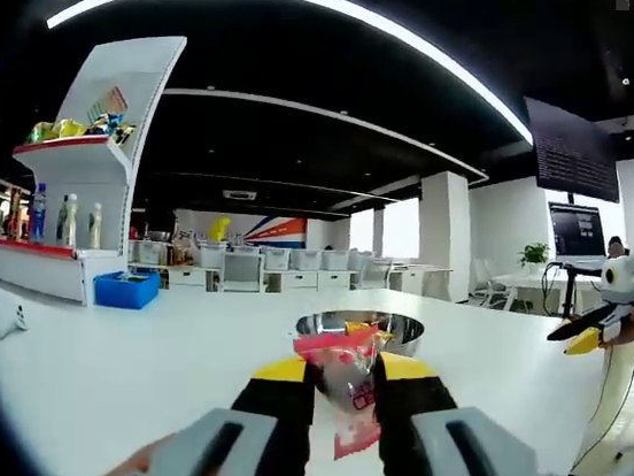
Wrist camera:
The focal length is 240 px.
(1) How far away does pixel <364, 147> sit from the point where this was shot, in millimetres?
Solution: Roughly 3764 mm.
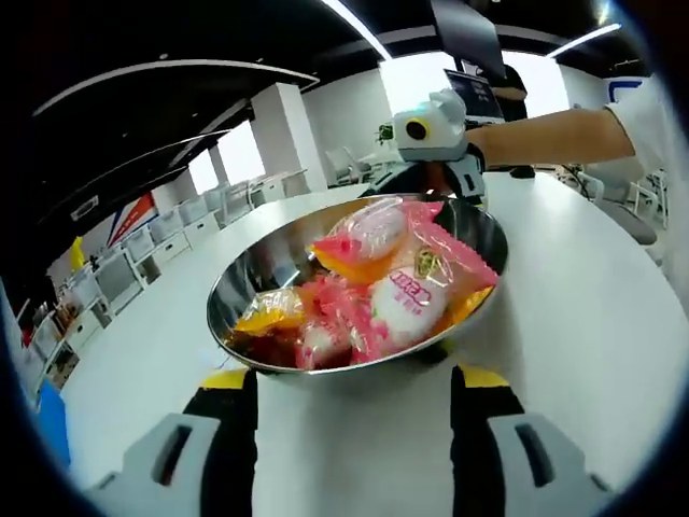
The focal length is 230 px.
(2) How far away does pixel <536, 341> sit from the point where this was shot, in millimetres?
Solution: Roughly 125 mm.
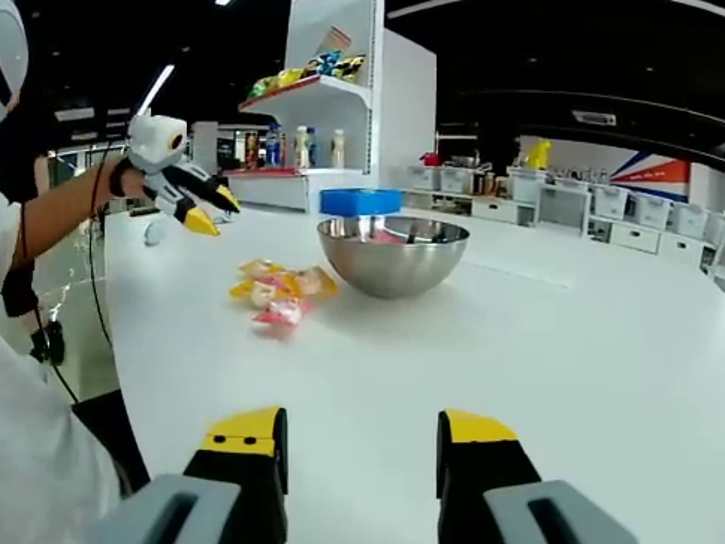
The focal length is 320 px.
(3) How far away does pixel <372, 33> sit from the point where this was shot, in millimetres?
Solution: Roughly 1128 mm.
